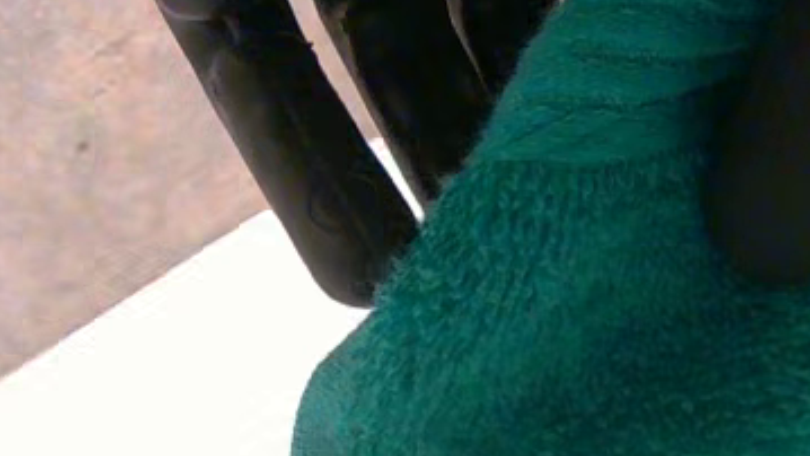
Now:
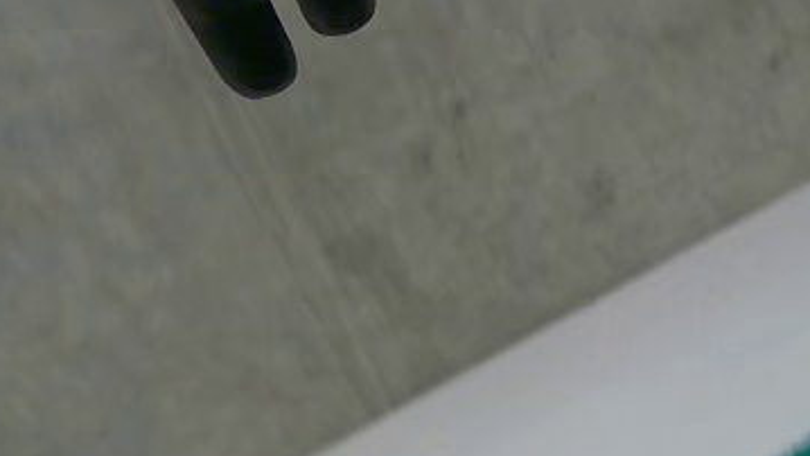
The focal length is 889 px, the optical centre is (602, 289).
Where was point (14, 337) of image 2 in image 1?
[94, 53]
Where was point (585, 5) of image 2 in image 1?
out of view
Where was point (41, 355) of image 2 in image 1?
[119, 69]
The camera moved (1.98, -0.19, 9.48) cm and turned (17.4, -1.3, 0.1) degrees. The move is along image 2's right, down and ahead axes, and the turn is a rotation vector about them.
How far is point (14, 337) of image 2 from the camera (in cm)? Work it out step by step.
Same point in image 1: (94, 53)
Lens distortion: small
With the camera's turn undone = (94, 53) rotated by (-17.4, 1.3, -0.1) degrees = (136, 330)
Parallax in x = 136 − 14 = 122 px
Pixels from centre = 136 − 602 = -466 px
Depth = (focal length × move right − pixels from centre × move ahead) ÷ parallax = (889 × 1.98 − (-466) × 9.48) ÷ 122 = (1760.22 − (-4417.68)) ÷ 122 = 6177.9 ÷ 122 = 50.6 cm
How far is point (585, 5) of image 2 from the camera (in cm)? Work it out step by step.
Same point in image 1: out of view, so can't triangulate
Estimated depth ≈ 66.2 cm
